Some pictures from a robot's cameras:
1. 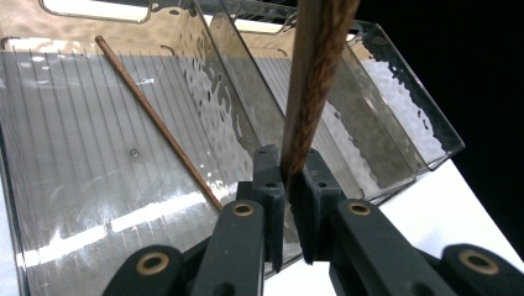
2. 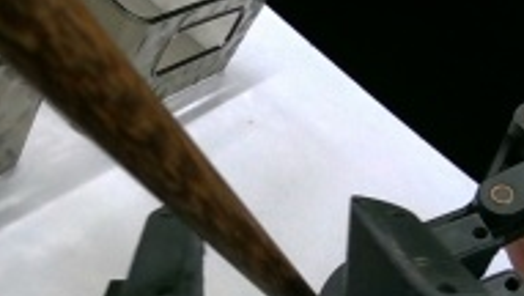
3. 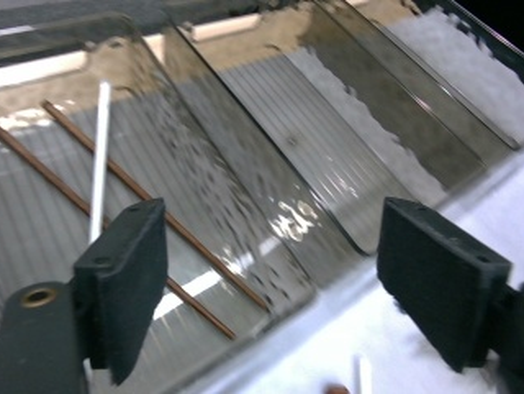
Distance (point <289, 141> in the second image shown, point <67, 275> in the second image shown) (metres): 0.20
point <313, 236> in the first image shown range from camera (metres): 0.08
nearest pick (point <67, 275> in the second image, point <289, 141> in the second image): point <67, 275> in the second image
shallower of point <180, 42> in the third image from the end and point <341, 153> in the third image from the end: point <180, 42> in the third image from the end
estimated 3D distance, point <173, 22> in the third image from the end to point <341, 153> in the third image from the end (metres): 0.27
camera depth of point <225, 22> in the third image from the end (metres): 0.28
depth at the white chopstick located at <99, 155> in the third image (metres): 0.27
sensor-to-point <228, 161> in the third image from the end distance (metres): 0.26
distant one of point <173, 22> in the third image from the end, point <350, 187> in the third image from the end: point <350, 187> in the third image from the end
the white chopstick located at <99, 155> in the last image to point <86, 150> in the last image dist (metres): 0.02
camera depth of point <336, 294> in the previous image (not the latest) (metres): 0.11
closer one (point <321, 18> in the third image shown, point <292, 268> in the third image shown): point <292, 268> in the third image shown
